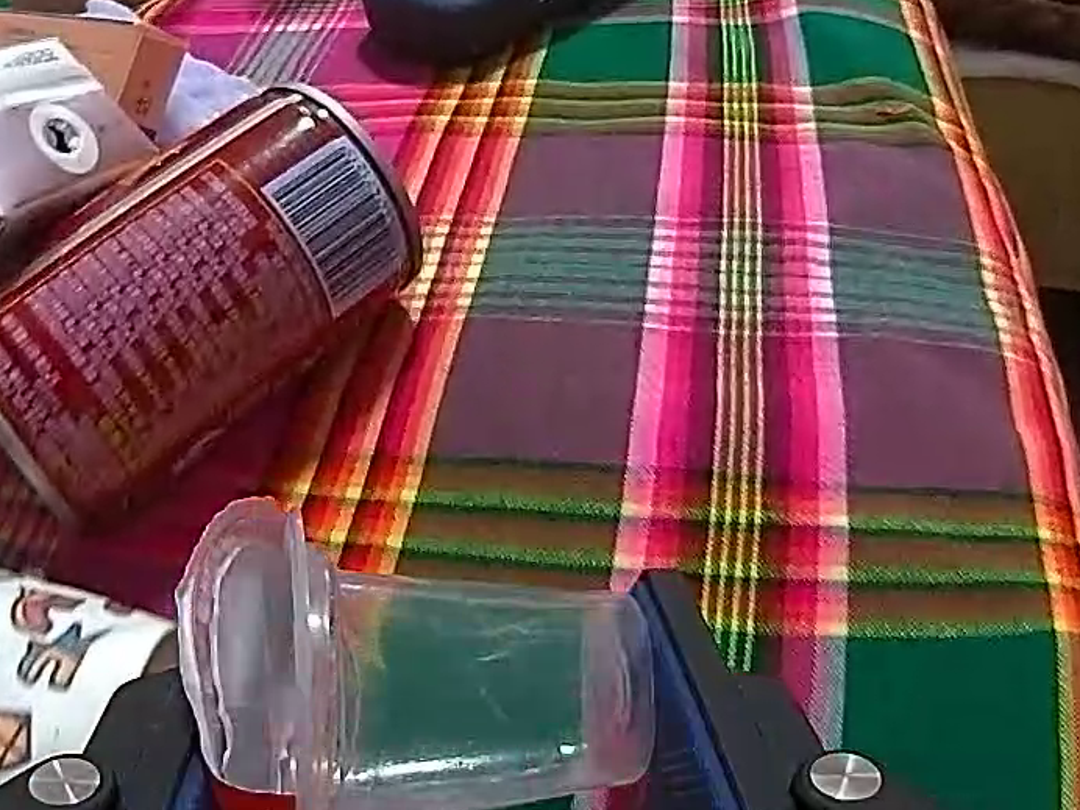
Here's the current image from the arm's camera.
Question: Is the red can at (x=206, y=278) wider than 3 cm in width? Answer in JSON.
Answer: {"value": true}

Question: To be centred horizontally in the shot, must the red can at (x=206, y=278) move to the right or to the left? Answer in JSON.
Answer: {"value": "right"}

